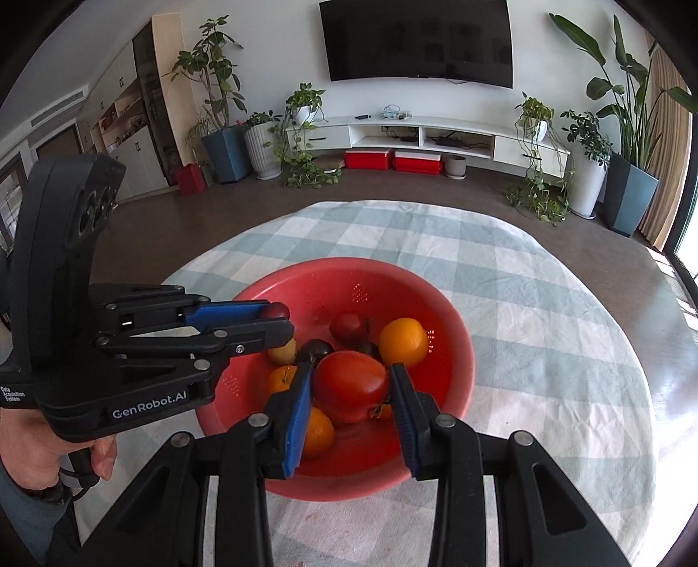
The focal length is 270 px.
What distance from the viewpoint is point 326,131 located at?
1635 mm

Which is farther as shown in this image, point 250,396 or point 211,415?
point 250,396

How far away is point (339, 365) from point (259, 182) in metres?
2.35

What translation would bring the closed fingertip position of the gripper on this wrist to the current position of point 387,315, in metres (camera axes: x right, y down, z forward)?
(0.031, -0.025, 0.105)

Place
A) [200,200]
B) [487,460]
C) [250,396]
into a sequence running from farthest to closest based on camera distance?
[200,200]
[250,396]
[487,460]

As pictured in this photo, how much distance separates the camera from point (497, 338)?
0.23 m

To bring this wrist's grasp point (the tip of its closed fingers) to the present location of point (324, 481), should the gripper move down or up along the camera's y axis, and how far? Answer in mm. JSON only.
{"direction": "down", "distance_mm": 54}

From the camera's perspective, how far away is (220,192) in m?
2.08

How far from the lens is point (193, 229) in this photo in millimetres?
1653

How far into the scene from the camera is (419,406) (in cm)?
8.5

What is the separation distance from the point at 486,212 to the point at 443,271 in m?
1.32

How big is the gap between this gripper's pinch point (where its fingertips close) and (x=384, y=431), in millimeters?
75

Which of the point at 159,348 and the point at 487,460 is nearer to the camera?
the point at 487,460

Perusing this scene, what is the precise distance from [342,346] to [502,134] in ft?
5.72

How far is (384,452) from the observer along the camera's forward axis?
0.15 meters

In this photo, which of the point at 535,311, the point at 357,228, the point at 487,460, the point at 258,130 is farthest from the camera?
the point at 258,130

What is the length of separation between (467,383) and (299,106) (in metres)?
2.14

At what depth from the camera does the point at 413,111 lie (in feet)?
5.25

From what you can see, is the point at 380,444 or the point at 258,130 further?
the point at 258,130

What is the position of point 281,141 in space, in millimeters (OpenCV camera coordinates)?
(-552, -1289, 1807)

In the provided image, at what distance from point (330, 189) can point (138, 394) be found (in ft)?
5.93

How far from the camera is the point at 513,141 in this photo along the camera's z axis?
3.935 ft

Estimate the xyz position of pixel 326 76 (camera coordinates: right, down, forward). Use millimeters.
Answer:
(-185, -1765, 1530)

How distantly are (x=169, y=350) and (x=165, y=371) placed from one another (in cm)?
1.3

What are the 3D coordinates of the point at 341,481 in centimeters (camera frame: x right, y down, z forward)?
(-0.4, 9.0, 11.3)

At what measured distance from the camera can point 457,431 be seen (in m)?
0.07

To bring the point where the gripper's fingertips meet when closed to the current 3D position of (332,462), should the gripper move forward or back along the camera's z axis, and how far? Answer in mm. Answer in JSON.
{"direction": "forward", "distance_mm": 22}
